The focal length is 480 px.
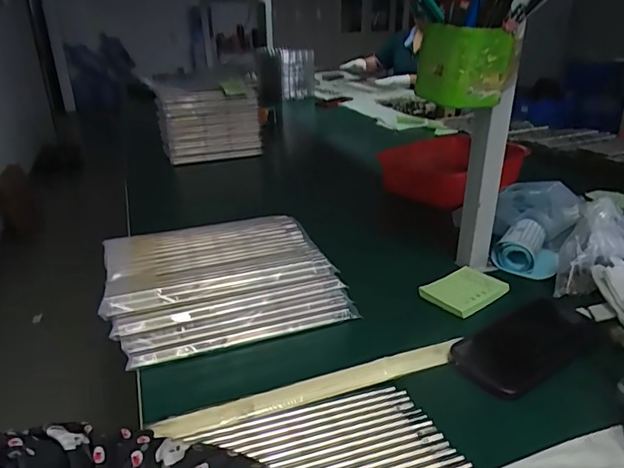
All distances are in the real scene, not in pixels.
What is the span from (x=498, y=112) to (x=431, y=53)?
113 mm

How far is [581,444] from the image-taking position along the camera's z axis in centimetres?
39.6

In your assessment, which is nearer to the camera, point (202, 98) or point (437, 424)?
point (437, 424)

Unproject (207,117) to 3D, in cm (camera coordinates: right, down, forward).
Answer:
(-27.6, -30.9, 127.6)

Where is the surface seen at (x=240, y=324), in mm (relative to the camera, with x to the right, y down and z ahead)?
(-79, 100, 532)

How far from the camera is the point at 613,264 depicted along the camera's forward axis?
1.971ft

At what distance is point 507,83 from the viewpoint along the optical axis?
1.811 ft

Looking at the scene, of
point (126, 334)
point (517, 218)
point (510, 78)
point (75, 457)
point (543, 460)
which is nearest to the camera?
point (75, 457)

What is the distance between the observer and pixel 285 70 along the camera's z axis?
219.3 cm

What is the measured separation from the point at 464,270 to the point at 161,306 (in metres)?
0.403

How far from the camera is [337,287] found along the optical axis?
56.7 cm

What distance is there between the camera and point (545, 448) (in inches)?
15.52

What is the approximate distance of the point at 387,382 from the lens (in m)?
0.474

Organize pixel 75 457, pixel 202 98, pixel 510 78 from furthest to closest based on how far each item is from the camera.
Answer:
pixel 202 98
pixel 510 78
pixel 75 457

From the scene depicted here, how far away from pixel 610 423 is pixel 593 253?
10.18 inches

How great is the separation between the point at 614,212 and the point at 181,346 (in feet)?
1.812

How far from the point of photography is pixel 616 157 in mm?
1075

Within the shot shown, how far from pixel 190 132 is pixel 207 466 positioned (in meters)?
1.154

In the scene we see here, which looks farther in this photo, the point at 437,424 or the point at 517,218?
the point at 517,218

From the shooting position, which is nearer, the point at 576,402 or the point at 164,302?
the point at 576,402

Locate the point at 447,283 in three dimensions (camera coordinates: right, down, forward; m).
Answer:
(0.179, 0.065, 0.638)

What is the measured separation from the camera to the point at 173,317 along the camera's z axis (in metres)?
0.502

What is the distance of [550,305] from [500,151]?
0.198 m
